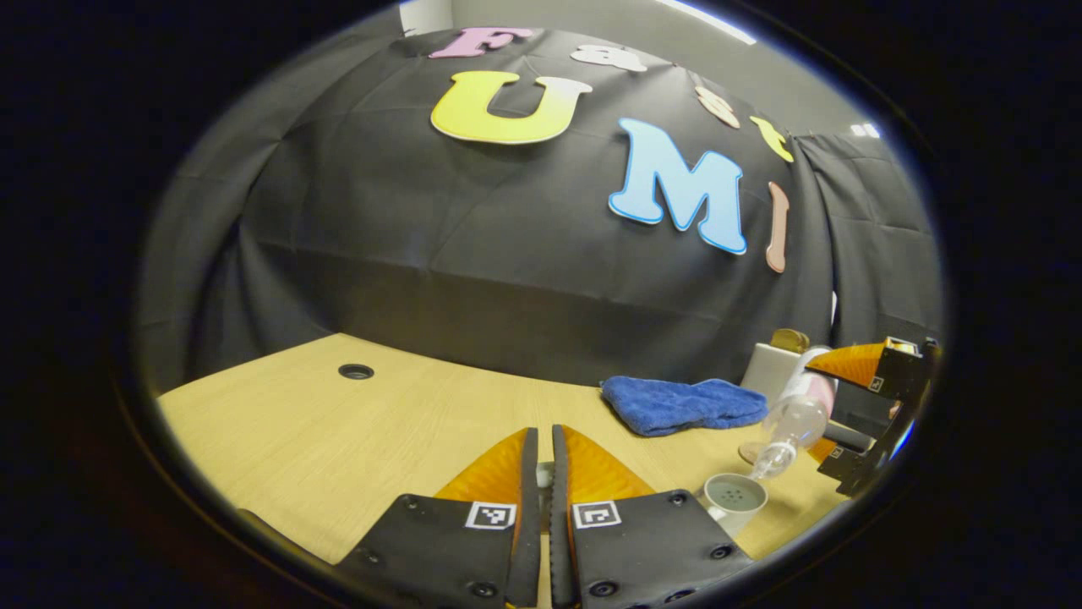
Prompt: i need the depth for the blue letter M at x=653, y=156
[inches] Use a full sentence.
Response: Looking through the camera, the blue letter M at x=653, y=156 is about 19.1 inches away.

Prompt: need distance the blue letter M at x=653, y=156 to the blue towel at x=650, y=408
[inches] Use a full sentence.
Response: The distance separating the blue letter M at x=653, y=156 and the blue towel at x=650, y=408 is roughly 23.5 inches.

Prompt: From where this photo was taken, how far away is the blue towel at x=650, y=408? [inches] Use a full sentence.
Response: The blue towel at x=650, y=408 has a depth from the camera of 14.5 inches.

